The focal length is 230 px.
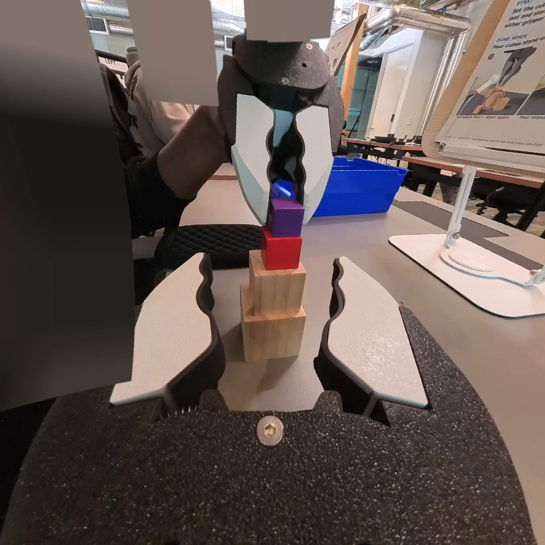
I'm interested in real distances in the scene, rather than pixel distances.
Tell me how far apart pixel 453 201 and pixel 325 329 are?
3.158 metres

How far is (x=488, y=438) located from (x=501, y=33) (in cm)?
50.8

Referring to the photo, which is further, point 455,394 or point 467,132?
point 467,132

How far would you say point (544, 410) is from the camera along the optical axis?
7.18 inches

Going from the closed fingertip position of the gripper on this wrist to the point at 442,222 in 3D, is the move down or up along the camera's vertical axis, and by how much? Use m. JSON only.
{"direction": "up", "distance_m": 0.111}

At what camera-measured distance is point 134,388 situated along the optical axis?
0.199 feet

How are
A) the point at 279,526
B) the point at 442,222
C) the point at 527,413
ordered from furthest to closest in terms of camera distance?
1. the point at 442,222
2. the point at 527,413
3. the point at 279,526

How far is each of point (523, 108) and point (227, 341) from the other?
0.442 metres

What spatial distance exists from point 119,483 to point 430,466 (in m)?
0.059

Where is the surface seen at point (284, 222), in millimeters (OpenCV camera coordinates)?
(8, -33, 151)

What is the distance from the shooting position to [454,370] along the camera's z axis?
0.217 feet

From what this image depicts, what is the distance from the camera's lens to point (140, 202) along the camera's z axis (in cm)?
32.3

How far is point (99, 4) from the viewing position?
13.660 ft

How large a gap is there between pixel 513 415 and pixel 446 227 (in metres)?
0.457

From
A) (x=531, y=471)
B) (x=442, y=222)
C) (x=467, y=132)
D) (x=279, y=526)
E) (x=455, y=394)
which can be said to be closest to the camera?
(x=279, y=526)

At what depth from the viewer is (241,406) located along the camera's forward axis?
0.566 ft

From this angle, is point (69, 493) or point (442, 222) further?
point (442, 222)

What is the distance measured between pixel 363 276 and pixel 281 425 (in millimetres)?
75

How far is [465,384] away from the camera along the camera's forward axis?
6.3cm

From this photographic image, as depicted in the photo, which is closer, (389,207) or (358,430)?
(358,430)

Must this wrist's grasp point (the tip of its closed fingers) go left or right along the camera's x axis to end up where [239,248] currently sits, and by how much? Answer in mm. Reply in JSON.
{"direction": "left", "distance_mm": 49}

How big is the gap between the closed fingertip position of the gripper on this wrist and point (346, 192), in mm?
440

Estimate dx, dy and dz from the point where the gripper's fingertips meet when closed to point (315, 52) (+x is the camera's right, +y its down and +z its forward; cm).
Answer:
(3.3, -16.0, 3.2)

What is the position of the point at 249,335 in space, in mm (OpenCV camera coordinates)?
(-19, 51, 184)

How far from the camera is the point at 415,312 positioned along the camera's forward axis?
27.1cm

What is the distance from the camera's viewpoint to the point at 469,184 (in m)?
0.374

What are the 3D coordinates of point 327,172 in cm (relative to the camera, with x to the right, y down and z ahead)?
(3.9, -7.2, 16.3)
